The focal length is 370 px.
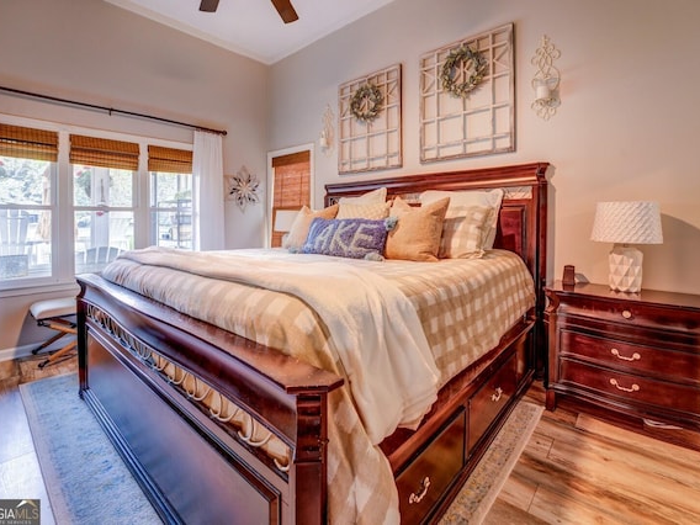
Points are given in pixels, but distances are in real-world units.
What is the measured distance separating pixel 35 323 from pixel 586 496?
4261 mm

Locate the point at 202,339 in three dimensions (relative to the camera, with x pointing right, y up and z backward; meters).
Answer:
(-0.45, -0.24, -1.13)

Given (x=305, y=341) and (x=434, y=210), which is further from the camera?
(x=434, y=210)

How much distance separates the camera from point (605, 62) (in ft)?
7.80

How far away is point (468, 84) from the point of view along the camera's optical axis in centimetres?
293

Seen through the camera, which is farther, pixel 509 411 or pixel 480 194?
pixel 480 194

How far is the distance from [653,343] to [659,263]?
0.63 meters

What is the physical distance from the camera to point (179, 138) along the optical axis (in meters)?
4.10

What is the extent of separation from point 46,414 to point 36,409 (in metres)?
0.13

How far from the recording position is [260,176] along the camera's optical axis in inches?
193

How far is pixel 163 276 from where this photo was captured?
1.64 meters

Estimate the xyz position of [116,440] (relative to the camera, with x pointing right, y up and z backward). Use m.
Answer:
(-1.18, -0.90, -1.88)

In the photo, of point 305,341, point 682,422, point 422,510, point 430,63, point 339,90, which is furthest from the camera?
point 339,90

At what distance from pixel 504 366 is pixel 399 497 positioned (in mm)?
1129

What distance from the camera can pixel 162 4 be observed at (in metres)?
3.63

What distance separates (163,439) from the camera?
57.6 inches

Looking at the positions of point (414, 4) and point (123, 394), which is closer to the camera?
point (123, 394)

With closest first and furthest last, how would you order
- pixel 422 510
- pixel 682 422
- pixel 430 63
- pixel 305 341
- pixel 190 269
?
pixel 305 341 < pixel 422 510 < pixel 190 269 < pixel 682 422 < pixel 430 63

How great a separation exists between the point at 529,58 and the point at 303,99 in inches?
102

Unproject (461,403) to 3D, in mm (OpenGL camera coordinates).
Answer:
(466, -588, -1515)

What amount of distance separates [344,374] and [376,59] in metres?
3.54

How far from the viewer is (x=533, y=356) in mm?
2693

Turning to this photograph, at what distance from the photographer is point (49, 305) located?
3058 millimetres
